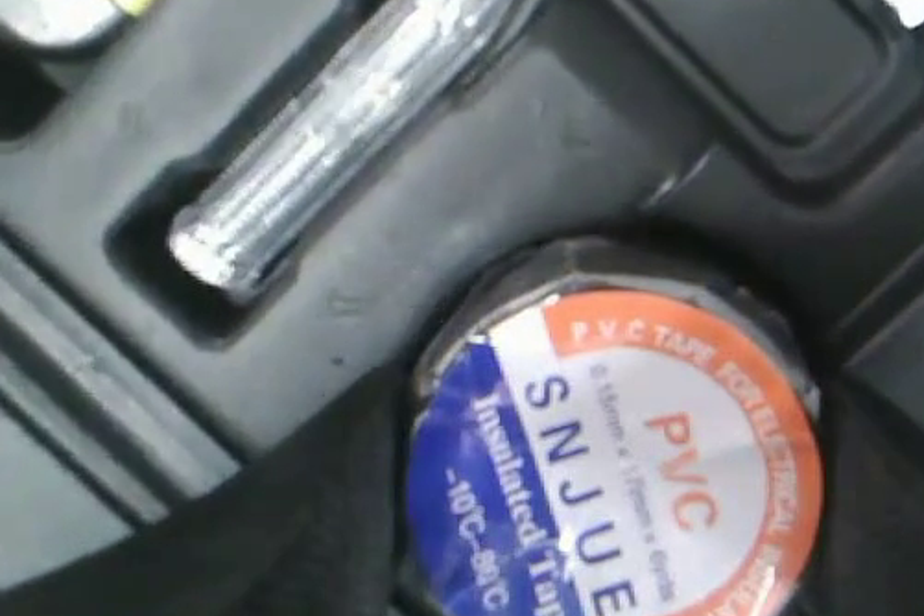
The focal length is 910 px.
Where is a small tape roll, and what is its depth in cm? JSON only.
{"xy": [616, 487], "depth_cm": 10.7}
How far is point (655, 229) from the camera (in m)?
0.122
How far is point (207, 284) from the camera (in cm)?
12.5
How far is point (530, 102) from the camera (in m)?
0.118
